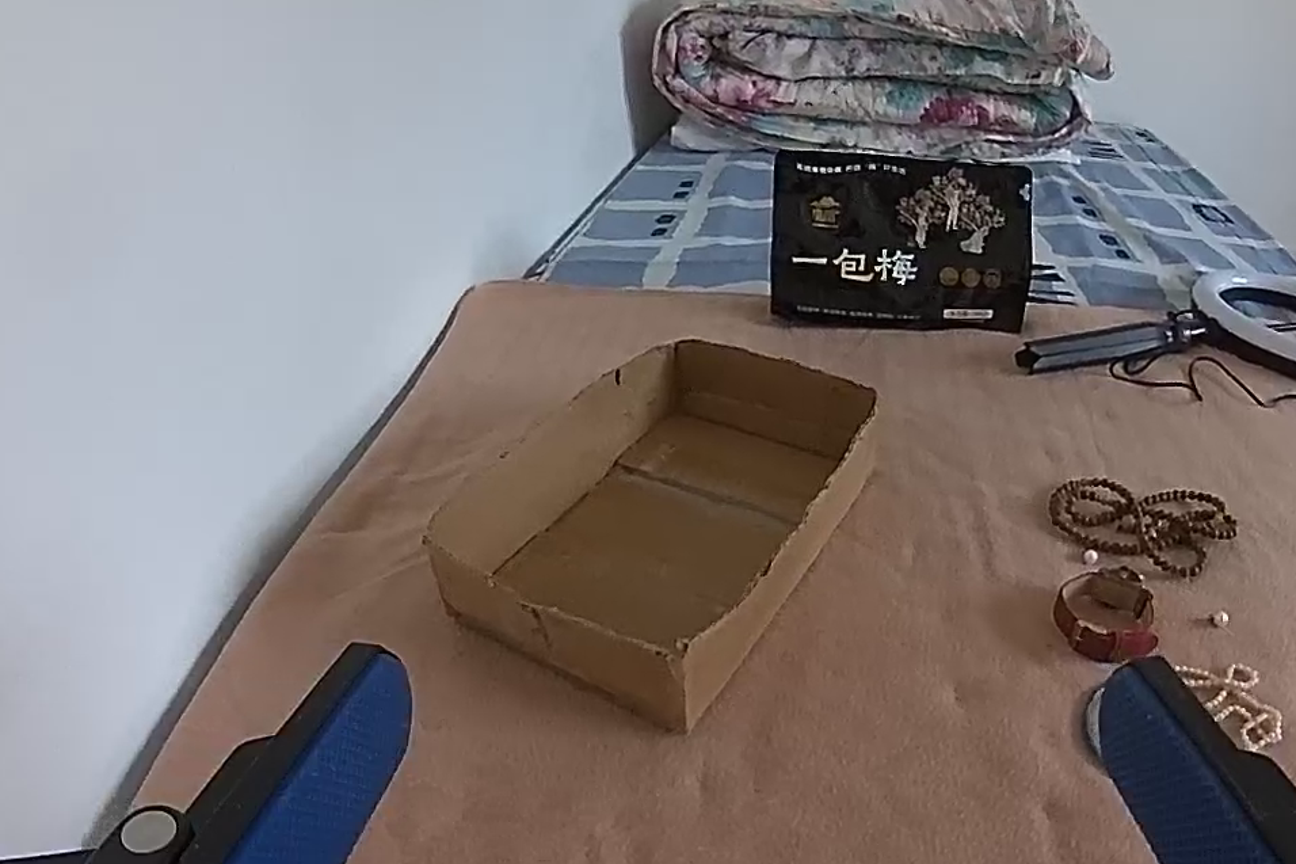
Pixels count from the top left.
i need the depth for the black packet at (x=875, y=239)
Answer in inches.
28.4 inches

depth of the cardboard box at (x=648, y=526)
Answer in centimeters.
51.3 centimeters

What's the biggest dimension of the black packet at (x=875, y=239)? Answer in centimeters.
23.6 centimeters

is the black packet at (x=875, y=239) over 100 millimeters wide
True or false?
true

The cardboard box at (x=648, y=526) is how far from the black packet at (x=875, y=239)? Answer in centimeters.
35.3 centimeters

